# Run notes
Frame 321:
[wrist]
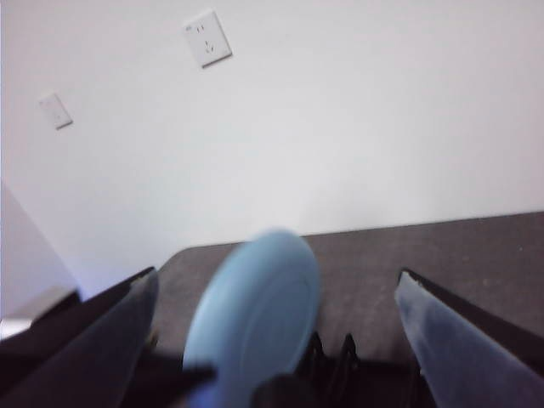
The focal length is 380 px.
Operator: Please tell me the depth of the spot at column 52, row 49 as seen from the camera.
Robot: 97.9 cm
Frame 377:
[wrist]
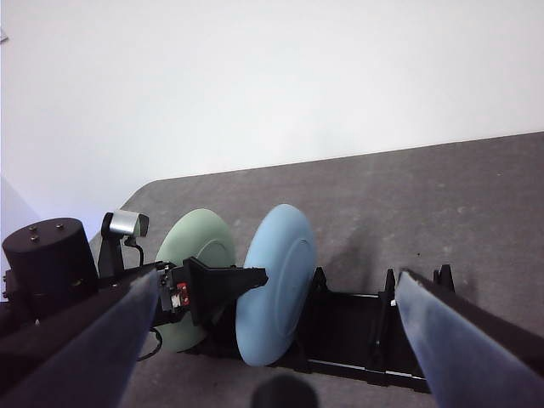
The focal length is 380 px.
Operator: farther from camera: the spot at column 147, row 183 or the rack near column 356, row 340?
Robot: the spot at column 147, row 183
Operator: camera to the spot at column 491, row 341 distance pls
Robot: 8.5 cm
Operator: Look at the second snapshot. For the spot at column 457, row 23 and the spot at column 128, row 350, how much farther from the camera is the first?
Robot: 52.1 cm
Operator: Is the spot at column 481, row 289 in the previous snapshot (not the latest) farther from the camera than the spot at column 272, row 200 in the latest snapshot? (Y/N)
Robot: N
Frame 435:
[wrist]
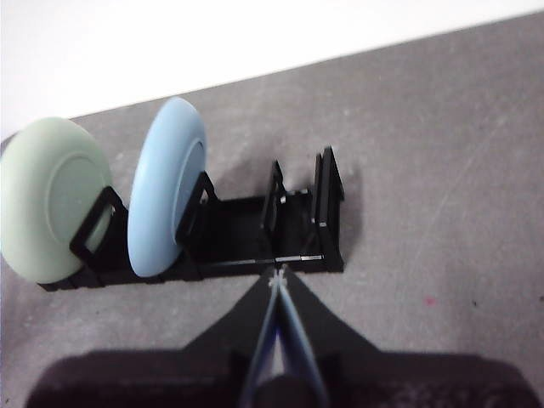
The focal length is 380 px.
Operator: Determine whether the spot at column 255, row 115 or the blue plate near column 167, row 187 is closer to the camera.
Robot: the blue plate near column 167, row 187
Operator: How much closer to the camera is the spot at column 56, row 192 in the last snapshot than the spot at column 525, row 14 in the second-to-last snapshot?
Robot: 16.5 cm
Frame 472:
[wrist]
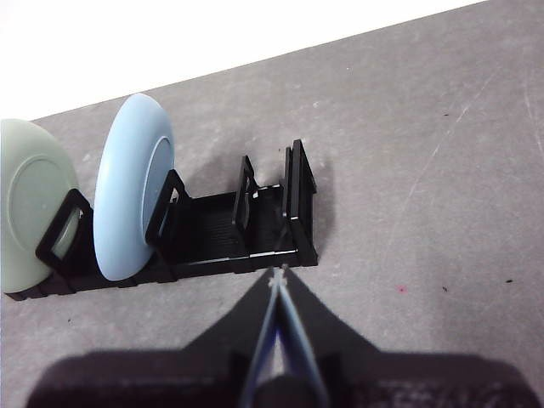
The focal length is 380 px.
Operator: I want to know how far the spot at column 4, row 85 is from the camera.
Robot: 82.5 cm
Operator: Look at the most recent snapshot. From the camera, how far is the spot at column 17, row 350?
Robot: 43.8 cm
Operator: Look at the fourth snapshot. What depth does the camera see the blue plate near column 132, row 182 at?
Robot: 33.7 cm
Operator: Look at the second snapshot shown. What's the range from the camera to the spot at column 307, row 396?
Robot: 46.8 cm
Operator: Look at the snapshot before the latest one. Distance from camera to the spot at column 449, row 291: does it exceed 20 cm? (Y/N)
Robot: Y
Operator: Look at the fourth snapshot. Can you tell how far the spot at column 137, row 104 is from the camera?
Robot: 35.7 cm
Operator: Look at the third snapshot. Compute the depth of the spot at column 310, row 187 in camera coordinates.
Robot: 51.0 cm
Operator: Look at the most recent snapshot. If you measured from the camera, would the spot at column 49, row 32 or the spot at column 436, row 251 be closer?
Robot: the spot at column 436, row 251
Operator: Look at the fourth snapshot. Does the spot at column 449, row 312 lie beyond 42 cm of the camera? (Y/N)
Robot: N
